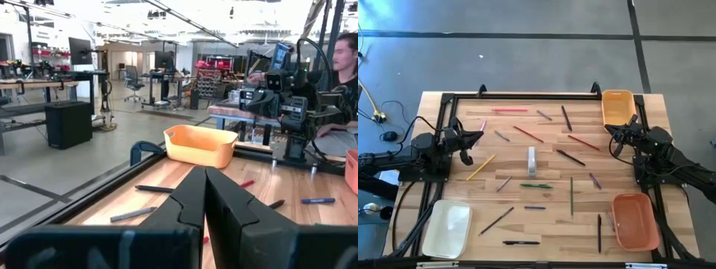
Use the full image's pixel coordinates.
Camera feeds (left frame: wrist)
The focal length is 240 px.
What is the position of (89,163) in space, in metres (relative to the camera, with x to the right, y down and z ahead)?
(-1.061, 0.340, 2.881)

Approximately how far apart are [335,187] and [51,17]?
17.290 feet

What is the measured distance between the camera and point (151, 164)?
2.185 ft

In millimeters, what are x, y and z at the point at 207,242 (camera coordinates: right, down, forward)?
(45, 168, 373)

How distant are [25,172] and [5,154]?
0.732 m

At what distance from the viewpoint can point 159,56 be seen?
16.388 feet

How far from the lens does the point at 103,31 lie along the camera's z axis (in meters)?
4.963

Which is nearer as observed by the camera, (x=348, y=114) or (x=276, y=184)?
(x=348, y=114)

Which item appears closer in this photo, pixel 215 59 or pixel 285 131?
pixel 285 131

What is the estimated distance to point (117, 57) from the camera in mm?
5189

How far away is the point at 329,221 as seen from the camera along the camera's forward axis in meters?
0.438

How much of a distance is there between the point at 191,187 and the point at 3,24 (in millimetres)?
5451

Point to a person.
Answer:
(353, 67)

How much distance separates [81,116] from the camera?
353.7cm

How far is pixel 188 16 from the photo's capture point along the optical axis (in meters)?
4.751

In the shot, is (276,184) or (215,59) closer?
(276,184)

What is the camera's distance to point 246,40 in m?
4.782

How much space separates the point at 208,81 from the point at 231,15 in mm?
1309
